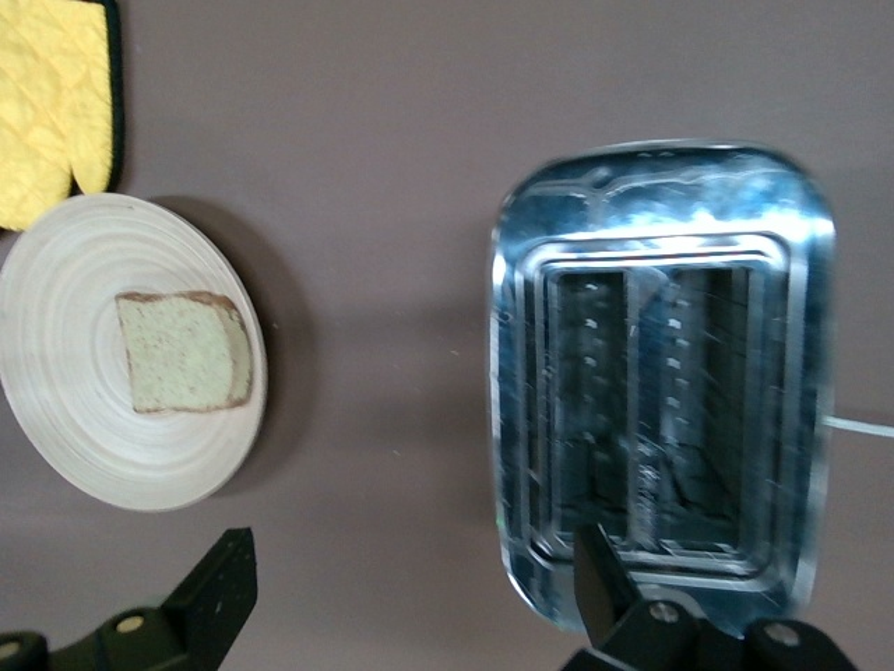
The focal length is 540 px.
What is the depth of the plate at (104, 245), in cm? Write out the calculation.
Real span ≈ 30.6 cm
Opposite edges: (133, 197), (133, 509)
Span in pixels = 509 − 197 = 312 px
Depth = focal length × real span / span in pixels = 540 × 30.6 / 312 = 53.0 cm
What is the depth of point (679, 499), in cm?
31.6
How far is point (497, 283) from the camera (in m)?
0.266
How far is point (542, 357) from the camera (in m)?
0.267
